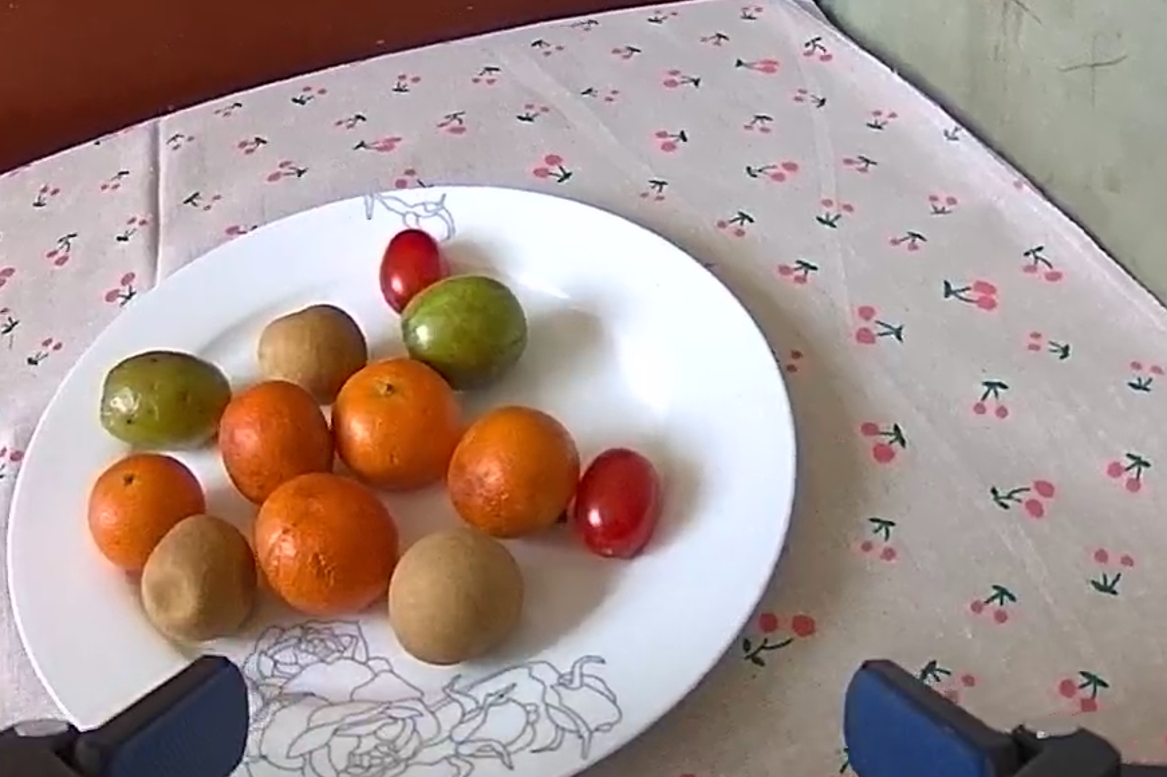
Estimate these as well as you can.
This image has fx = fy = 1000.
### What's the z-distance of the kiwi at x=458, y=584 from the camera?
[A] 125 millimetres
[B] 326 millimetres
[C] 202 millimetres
[C] 202 millimetres

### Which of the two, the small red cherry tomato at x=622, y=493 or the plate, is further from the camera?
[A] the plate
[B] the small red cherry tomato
[A] the plate

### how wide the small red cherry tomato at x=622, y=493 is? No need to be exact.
19 millimetres

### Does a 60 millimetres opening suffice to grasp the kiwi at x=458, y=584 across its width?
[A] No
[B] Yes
[B] Yes

